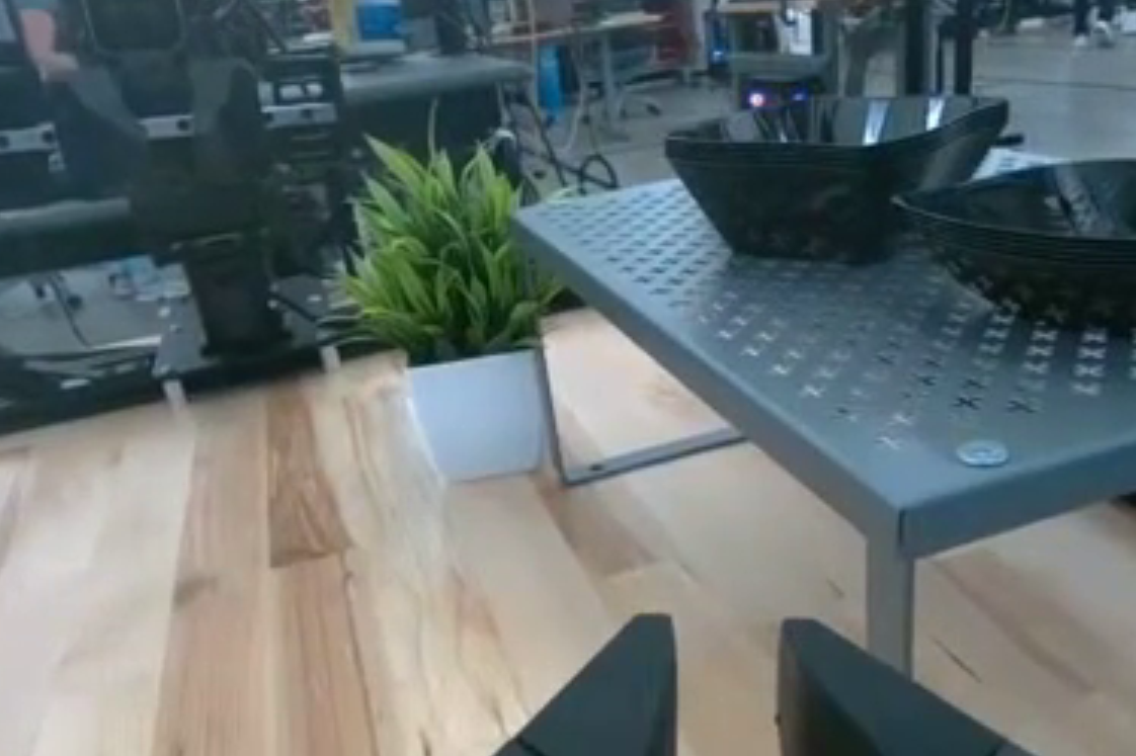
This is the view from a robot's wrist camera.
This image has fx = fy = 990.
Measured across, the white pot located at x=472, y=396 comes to 6 centimetres.
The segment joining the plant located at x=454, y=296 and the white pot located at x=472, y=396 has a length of 5 centimetres.
